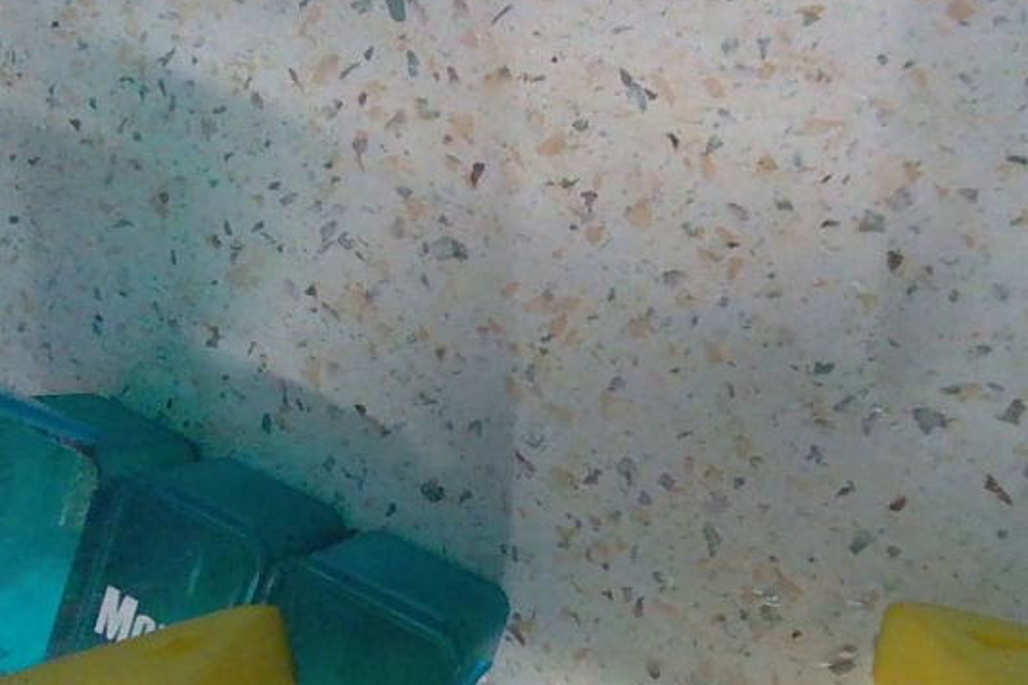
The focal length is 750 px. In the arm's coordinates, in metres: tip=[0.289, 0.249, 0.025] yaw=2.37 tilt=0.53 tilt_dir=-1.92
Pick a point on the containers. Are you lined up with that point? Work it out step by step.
Containers: pixel (365, 637)
Spot straight below the gripper: (606, 606)
Gap right in the image ≈ -0.028 m
Gap up in the image ≈ 0.000 m
Image right, in the arm's axes = (cos(yaw), sin(yaw)) = (cos(2.37), sin(2.37)) = (-0.717, 0.697)
Image up, in the arm's axes = (-sin(yaw), cos(yaw)) = (-0.697, -0.717)
Move = gap right · image right + gap up · image up = -0.028 · (-0.717, 0.697) + 0.000 · (-0.697, -0.717) = (0.020, -0.020) m
New position = tip + move = (0.289, 0.249) + (0.020, -0.020) = (0.309, 0.229) m
Distance to move = √(0.020² + (-0.020)²) = 0.028 m
Lined up (within 0.02 m)? 0.028 ≥ 0.02, so no
